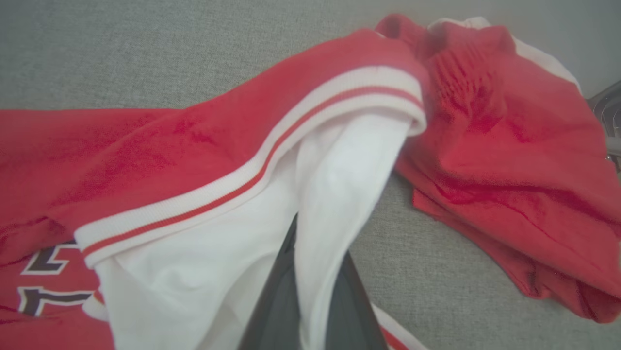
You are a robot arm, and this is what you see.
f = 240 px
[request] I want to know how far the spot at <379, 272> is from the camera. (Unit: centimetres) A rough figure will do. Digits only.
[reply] 13
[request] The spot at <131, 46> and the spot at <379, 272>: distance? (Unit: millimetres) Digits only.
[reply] 207
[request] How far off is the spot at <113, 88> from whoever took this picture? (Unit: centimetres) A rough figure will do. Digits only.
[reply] 14
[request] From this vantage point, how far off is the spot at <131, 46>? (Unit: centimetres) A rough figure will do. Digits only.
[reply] 15
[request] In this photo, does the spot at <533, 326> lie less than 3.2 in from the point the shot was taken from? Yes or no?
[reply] No.
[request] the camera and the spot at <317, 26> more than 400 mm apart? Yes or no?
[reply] No.
